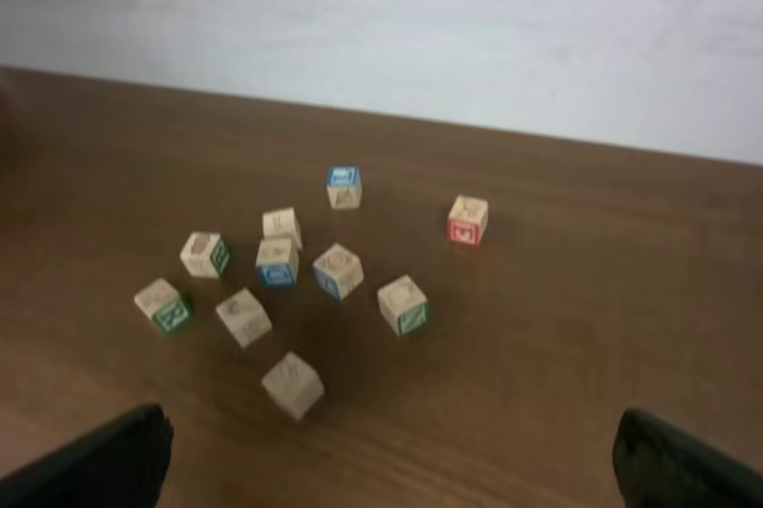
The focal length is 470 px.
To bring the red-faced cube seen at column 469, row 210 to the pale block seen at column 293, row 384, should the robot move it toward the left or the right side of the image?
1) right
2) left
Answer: 2
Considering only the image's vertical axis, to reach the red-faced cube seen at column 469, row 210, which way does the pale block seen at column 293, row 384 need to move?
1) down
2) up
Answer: 2
